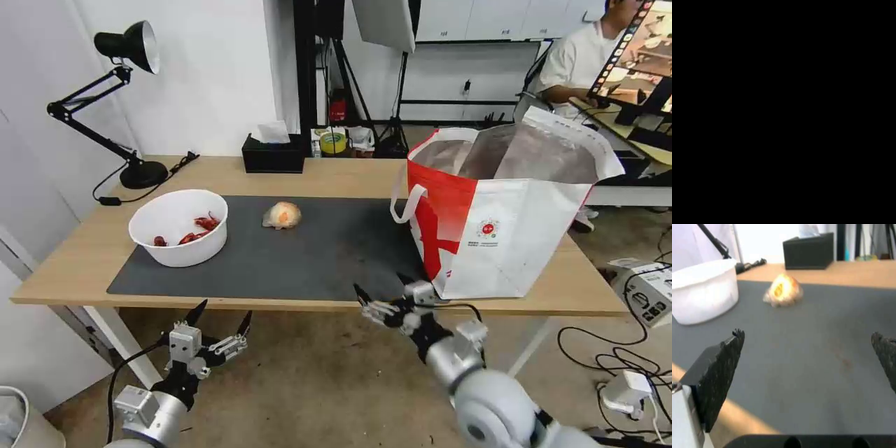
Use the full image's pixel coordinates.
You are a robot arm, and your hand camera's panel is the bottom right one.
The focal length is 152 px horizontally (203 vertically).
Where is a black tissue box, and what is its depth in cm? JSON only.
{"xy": [808, 247], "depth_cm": 63.4}
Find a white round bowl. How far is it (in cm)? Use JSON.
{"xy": [699, 290], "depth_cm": 38.4}
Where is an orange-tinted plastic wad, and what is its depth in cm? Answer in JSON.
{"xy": [783, 290], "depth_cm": 41.1}
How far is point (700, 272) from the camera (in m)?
0.540
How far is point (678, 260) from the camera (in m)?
0.979
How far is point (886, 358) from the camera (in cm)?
10.2
